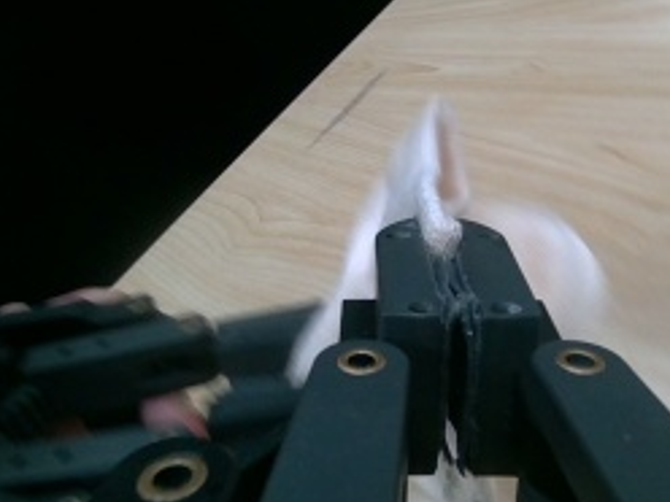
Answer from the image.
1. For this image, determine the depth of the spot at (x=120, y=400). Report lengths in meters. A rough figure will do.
0.17
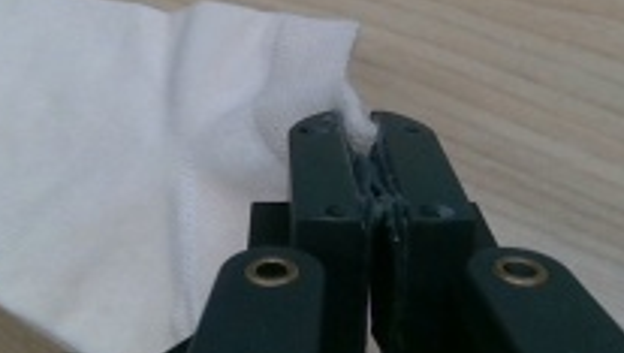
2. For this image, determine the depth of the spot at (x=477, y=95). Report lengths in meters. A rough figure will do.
0.18
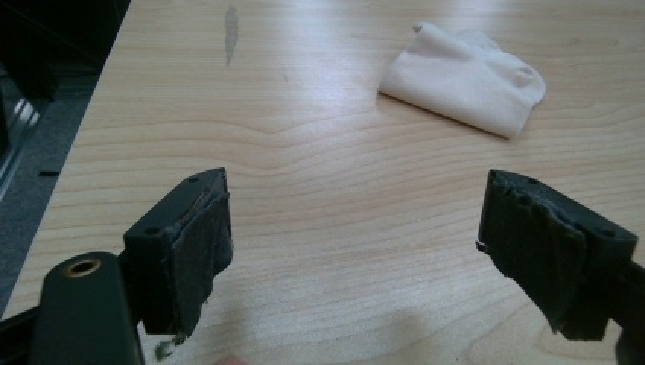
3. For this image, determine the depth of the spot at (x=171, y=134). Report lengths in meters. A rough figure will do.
0.16
